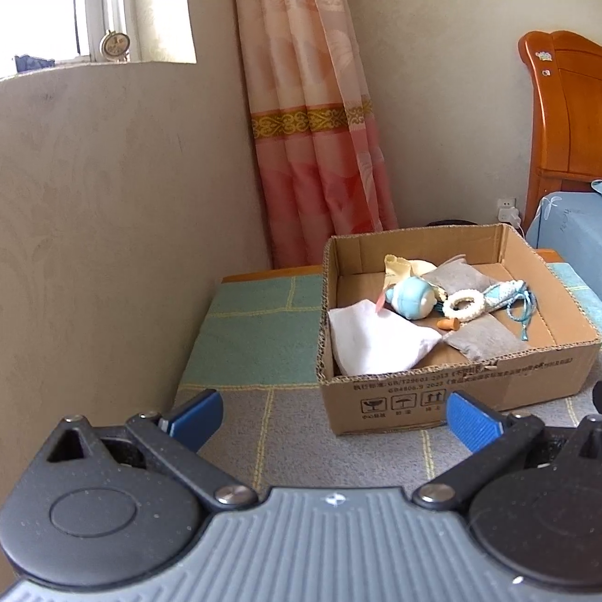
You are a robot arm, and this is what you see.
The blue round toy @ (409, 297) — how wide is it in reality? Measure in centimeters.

4.7cm

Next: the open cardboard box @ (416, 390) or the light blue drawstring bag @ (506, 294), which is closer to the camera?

the open cardboard box

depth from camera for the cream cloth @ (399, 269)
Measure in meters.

0.452m

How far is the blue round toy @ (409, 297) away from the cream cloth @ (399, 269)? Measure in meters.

0.099m

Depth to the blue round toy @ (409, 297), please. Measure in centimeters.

36.3cm

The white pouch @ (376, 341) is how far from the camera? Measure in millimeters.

355mm

